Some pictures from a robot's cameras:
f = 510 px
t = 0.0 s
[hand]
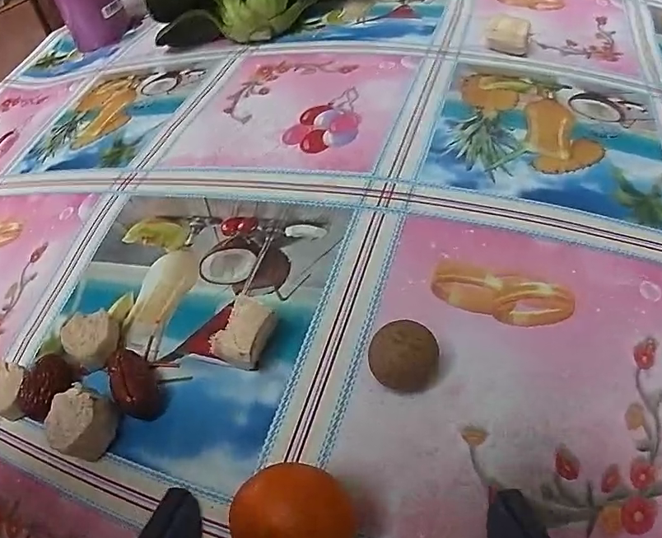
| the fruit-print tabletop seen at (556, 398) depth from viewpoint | 15 centimetres |
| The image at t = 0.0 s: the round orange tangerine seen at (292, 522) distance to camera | 12 centimetres |
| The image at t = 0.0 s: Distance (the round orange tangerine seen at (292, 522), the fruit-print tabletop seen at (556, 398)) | 9 centimetres |
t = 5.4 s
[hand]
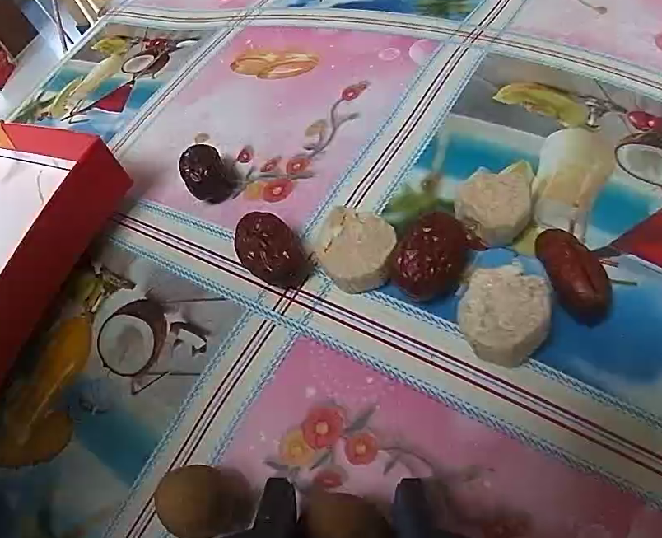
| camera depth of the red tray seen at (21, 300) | 17 centimetres |
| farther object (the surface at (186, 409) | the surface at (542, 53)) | the surface at (542, 53) |
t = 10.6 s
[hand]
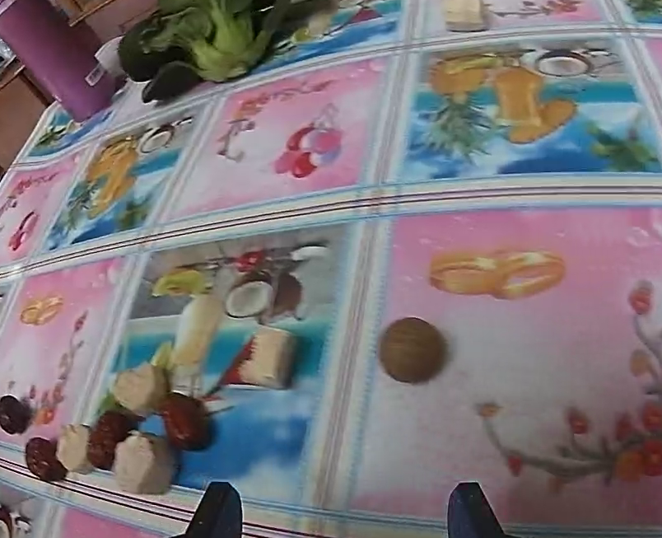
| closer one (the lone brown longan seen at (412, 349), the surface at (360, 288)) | the lone brown longan seen at (412, 349) |
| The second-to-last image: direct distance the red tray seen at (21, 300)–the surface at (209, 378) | 9 centimetres |
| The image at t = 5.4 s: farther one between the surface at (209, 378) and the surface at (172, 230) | the surface at (172, 230) |
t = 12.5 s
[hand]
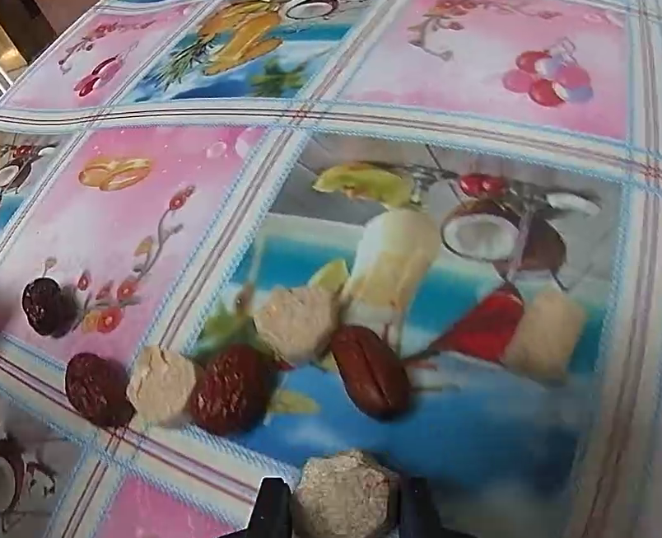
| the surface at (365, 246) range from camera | 17 centimetres |
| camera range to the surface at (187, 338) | 17 centimetres |
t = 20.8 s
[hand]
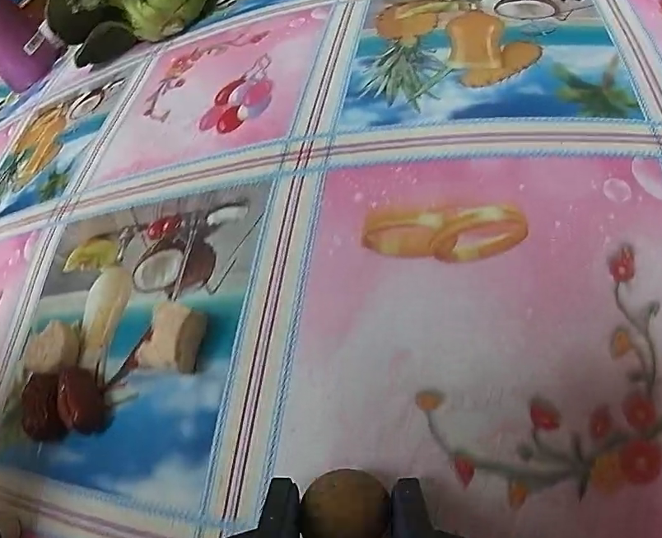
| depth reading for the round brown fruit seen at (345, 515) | 10 centimetres |
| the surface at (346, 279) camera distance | 16 centimetres |
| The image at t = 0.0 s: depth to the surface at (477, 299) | 18 centimetres |
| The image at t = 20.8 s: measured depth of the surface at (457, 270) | 15 centimetres |
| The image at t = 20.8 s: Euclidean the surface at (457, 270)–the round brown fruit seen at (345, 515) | 8 centimetres |
